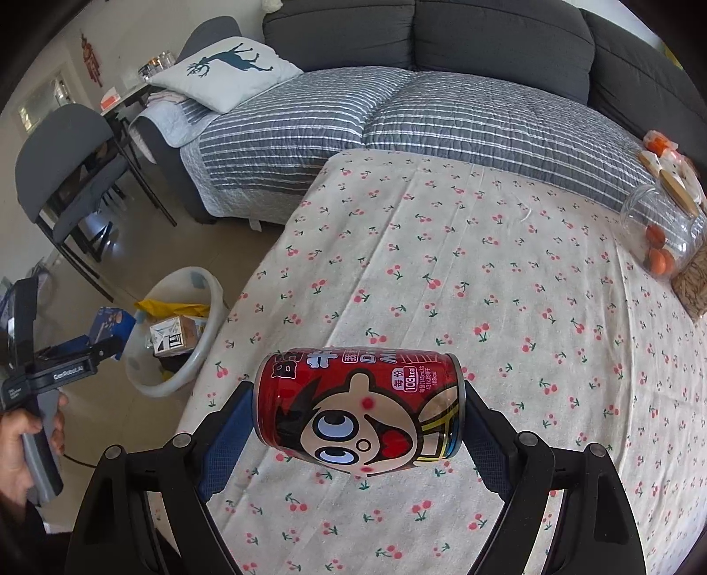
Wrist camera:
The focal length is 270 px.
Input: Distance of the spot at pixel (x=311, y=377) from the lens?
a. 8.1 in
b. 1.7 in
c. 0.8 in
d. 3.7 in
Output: d.
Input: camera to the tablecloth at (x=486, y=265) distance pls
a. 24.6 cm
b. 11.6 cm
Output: a.
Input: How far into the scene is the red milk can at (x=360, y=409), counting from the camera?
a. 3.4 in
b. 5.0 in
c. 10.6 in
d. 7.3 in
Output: a.
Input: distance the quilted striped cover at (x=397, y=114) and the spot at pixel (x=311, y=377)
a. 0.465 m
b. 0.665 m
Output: a.
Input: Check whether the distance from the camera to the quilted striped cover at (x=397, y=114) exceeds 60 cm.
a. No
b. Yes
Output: a.
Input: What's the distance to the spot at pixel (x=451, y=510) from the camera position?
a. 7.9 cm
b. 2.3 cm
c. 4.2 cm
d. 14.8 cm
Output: d.
